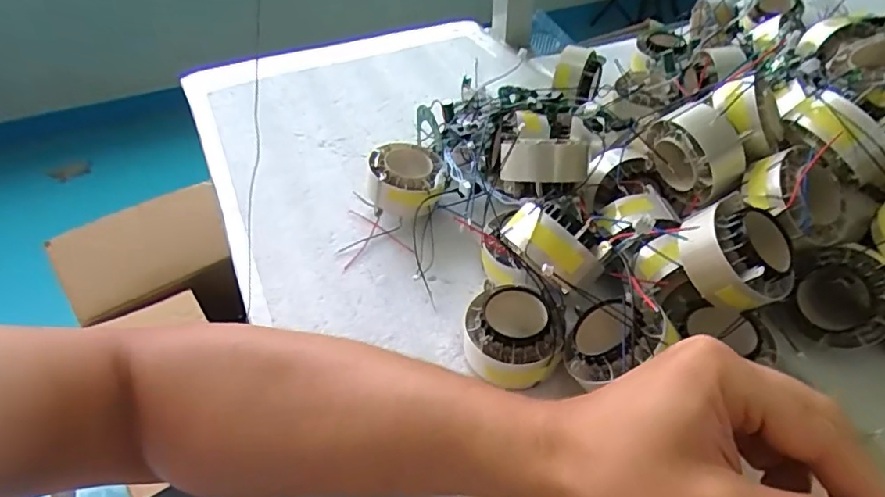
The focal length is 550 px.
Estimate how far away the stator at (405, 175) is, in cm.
47.1
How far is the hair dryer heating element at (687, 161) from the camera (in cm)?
38.5
